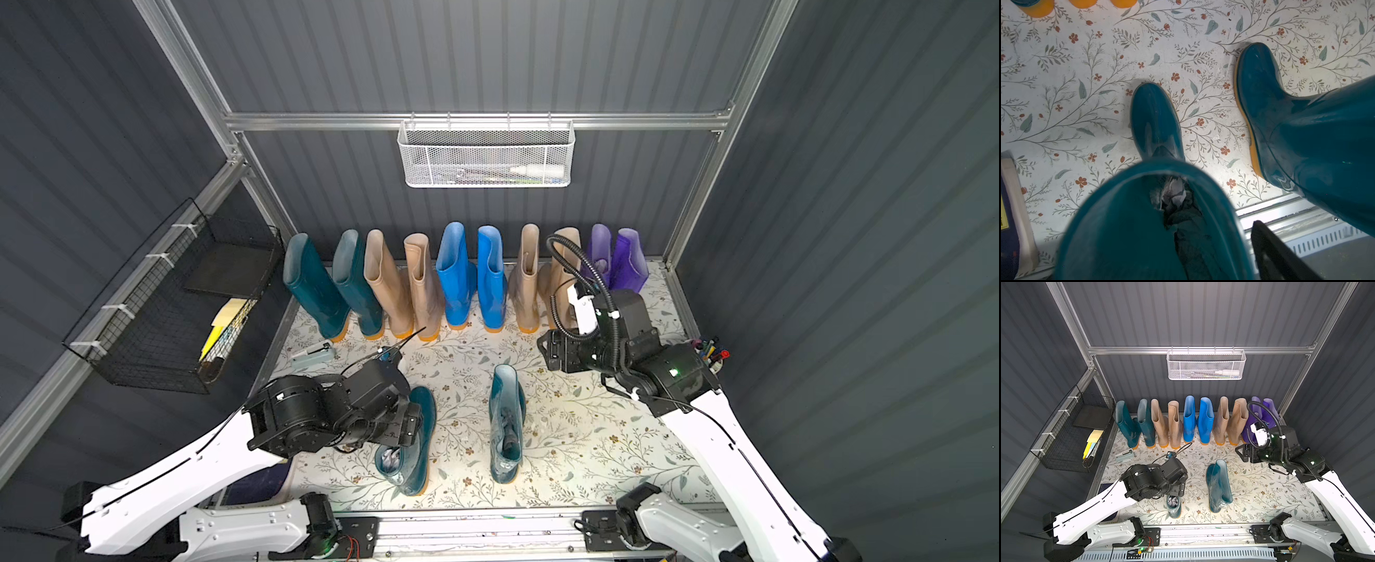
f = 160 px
Tell me the distance from the camera to pixel [1105, 115]. Report lengths in cm.
29.1 centimetres
Need depth of pixel [1198, 106] from the camera. Report lengths in cm.
31.1 centimetres
Guess how far pixel [1347, 185] is from the lens. Report lengths in cm.
16.4 centimetres
In this picture, how far from the camera is pixel [1034, 136] (cm)?
27.7 centimetres
What is the distance between the camera and pixel [1249, 37] (cm)?
32.4 centimetres
Camera-to-pixel [1046, 234] range (cm)?
27.9 centimetres
Depth of pixel [1211, 173] from the viewer (cm)?
31.3 centimetres
